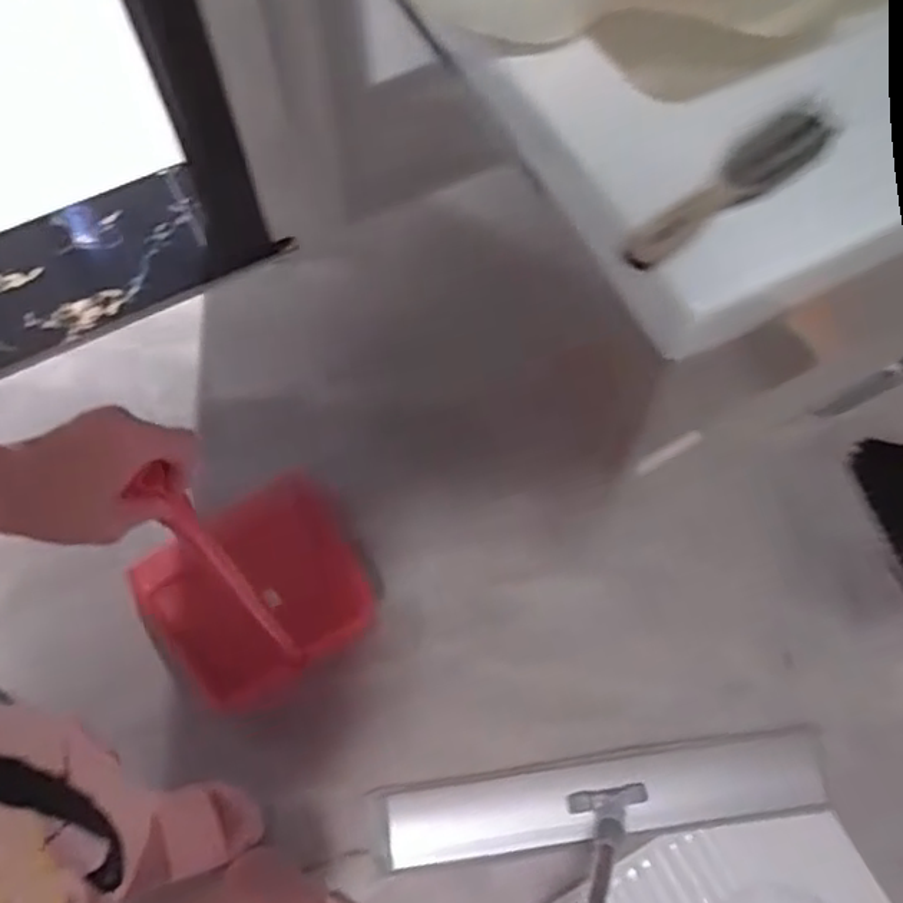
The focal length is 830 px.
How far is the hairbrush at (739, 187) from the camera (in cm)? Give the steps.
Opposite edges: (622, 258), (826, 116)
True size parallel to the image plane ≈ 13.6 cm
Apparent size = √((826 - 622)² + (258 - 116)²) = 249 px
Depth = focal length · true size / apparent size = 830 · 13.6 / 249 = 45.3 cm
